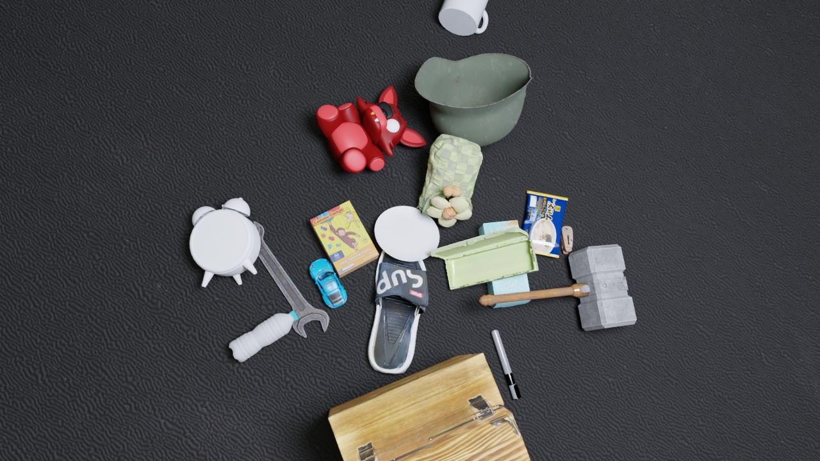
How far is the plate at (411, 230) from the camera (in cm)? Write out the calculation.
Edges: (374, 234), (439, 234)
Real size ~ 13.4 cm
Size in the image = 439 - 374 = 65 px
Focal length ~ 590 px
Depth = focal length * real size / size in the image = 590 * 13.4 / 65 = 121.6 cm
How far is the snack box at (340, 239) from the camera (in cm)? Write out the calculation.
Edges: (330, 209), (361, 267)
Real size ~ 13.3 cm
Size in the image = sqrt((361 - 330)**2 + (267 - 209)**2) = 66 px
Depth = focal length * real size / size in the image = 590 * 13.3 / 66 = 118.9 cm
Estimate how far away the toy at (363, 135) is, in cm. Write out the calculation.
Edges: (321, 131), (395, 91)
Real size ~ 17.5 cm
Size in the image = sqrt((395 - 321)**2 + (131 - 91)**2) = 84 px
Depth = focal length * real size / size in the image = 590 * 17.5 / 84 = 122.9 cm
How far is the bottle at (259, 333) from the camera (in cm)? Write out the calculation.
Edges: (232, 354), (296, 314)
Real size ~ 14.5 cm
Size in the image = sqrt((296 - 232)**2 + (354 - 314)**2) = 75 px
Depth = focal length * real size / size in the image = 590 * 14.5 / 75 = 114.1 cm
